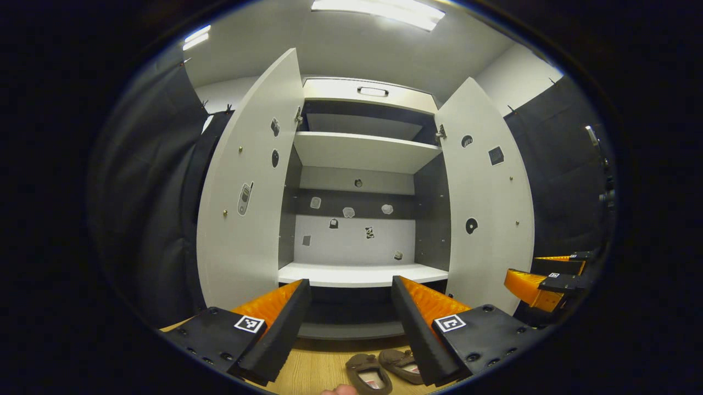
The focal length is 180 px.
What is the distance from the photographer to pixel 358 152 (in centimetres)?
63.4

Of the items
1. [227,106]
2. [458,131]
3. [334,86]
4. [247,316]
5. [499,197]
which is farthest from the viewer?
[227,106]

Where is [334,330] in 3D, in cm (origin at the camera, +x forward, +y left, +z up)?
(44.4, 5.4, -50.6)

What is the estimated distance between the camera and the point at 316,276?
18.02 inches

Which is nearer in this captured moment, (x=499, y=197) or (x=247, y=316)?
(x=247, y=316)

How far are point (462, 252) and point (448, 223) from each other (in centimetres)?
12.6

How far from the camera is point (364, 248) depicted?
28.68 inches

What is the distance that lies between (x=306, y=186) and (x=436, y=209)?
21.34 inches

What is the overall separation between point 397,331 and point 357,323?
0.503 feet

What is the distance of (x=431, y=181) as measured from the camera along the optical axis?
609mm

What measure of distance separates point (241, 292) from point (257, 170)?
0.791 feet

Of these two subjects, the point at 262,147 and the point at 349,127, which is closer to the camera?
the point at 262,147

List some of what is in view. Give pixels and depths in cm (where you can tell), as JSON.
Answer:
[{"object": "shoe cabinet", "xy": [360, 219], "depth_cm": 74.4}, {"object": "wooden floor", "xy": [313, 373]}]

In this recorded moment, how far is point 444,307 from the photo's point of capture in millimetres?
82

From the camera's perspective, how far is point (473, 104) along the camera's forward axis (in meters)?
0.312

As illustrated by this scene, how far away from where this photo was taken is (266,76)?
0.705 ft

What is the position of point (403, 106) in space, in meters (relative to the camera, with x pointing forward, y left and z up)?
(0.570, -0.206, 0.411)

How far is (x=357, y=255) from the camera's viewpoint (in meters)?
0.723
